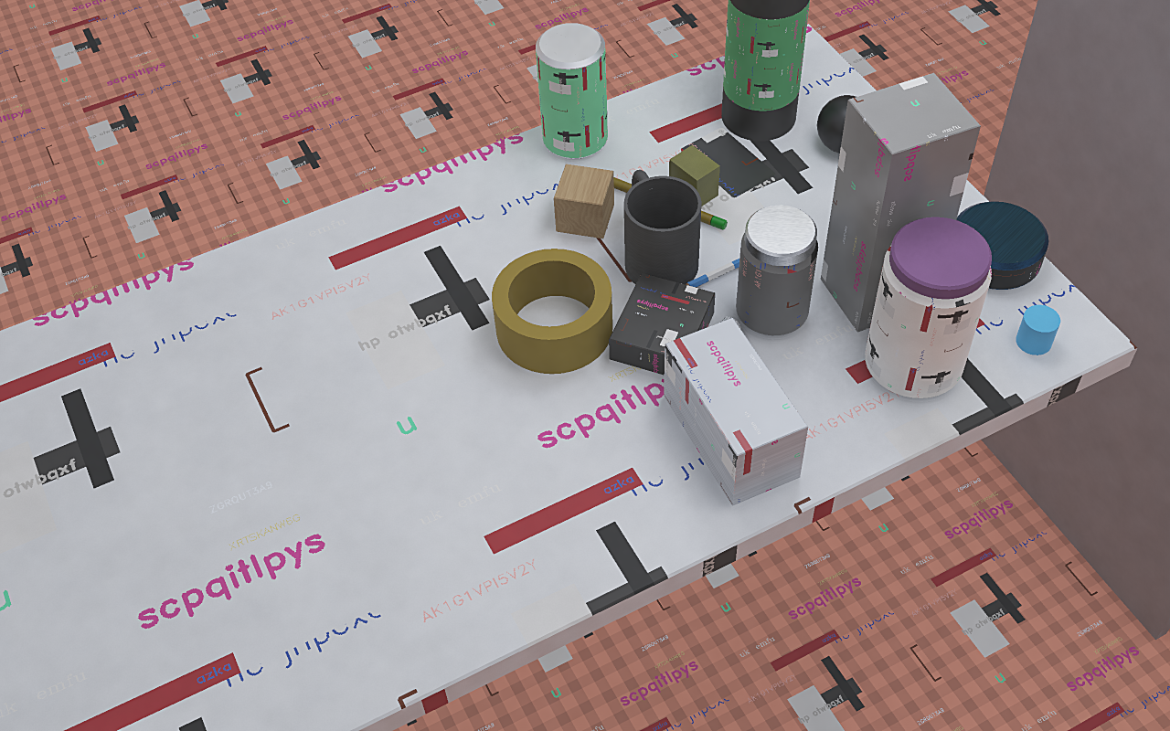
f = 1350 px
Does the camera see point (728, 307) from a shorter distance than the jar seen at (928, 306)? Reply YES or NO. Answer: NO
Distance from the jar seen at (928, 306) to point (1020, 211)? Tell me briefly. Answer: Approximately 0.24 m.
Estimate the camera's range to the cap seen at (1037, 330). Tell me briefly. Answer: 1.16 m or so.
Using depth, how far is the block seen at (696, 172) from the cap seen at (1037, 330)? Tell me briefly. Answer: 0.34 m or so.
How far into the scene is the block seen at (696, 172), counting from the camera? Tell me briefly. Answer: About 1.28 m.
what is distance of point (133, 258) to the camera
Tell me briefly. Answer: Depth: 2.51 m.
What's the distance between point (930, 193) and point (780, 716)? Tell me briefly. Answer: roughly 1.05 m
